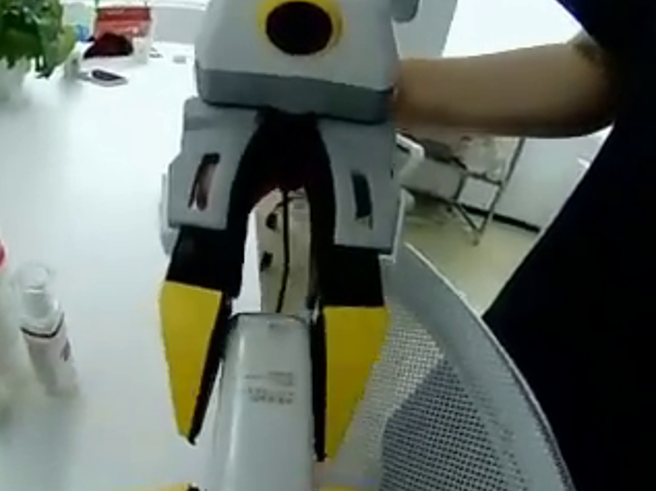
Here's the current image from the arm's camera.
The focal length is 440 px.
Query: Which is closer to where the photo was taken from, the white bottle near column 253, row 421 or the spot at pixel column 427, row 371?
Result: The white bottle near column 253, row 421 is closest.
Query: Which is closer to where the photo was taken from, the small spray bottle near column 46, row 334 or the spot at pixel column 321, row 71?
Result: The spot at pixel column 321, row 71 is closest.
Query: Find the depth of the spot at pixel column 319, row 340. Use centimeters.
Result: It's about 13.7 cm away.
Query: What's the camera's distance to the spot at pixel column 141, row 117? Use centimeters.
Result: Somewhere near 84.8 cm.
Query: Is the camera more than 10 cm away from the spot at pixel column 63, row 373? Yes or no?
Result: yes
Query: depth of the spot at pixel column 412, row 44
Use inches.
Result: Depth: 94.6 in.
